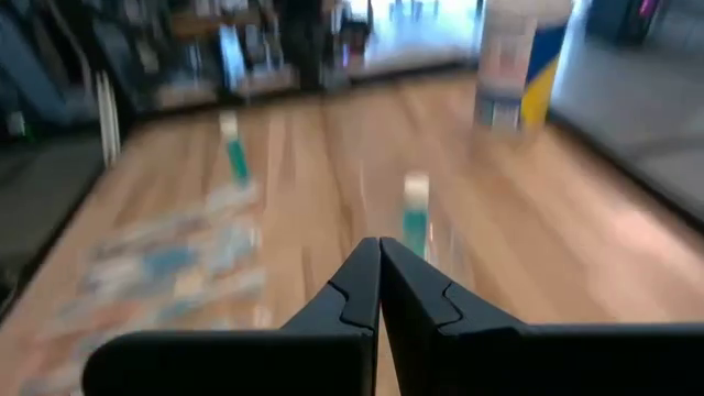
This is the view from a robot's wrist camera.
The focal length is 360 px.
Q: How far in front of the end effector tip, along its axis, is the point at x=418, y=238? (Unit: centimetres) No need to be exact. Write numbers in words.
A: Twenty centimetres
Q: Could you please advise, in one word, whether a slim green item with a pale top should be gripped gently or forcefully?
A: Gently
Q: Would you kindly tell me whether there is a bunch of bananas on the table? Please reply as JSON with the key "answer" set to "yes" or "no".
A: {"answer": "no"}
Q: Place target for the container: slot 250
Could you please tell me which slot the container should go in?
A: Slot 250
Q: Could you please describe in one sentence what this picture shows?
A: A blurry view past a black gripper shows a wooden tabletop with two slim green items with pale tops, a white, blue and yellow container, and some pale, shiny items on the left.
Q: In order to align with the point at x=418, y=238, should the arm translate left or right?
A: Right
